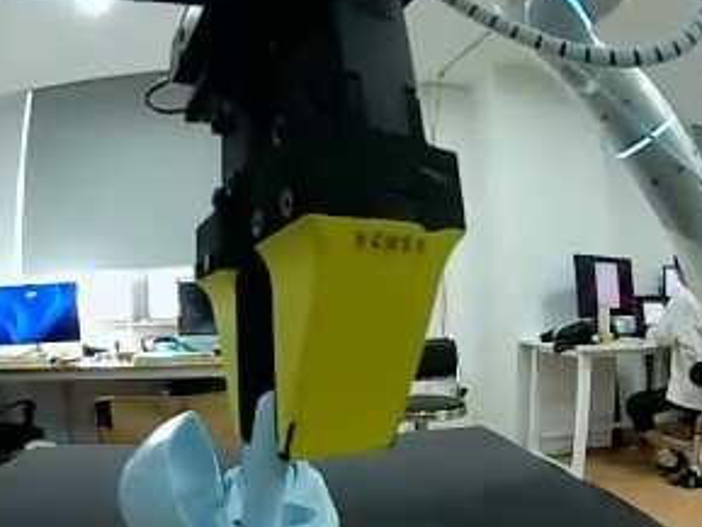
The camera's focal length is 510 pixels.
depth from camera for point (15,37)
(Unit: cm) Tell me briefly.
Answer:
The estimated depth of point (15,37) from the camera is 214.2cm.
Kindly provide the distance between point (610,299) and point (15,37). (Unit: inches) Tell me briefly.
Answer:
Point (610,299) and point (15,37) sit about 139.4in from each other.
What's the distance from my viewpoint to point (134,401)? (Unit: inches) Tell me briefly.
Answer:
Along the camera's viewing axis, point (134,401) is 53.0in out.
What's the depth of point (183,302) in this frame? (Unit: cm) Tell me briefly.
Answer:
The depth of point (183,302) is 247.0cm.
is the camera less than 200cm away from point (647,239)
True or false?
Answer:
False.
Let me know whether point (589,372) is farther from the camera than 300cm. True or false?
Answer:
False.
